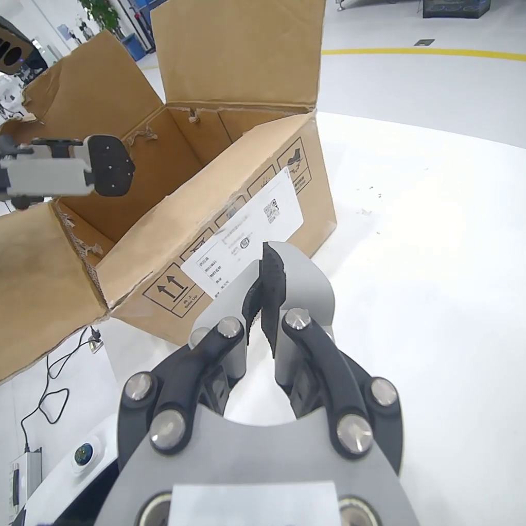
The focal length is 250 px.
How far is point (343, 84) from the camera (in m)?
1.716
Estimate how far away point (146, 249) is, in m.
0.199
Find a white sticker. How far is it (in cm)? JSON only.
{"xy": [273, 215], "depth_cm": 23.3}
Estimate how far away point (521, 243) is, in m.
0.238
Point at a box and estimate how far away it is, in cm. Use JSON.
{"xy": [263, 106], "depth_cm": 25.5}
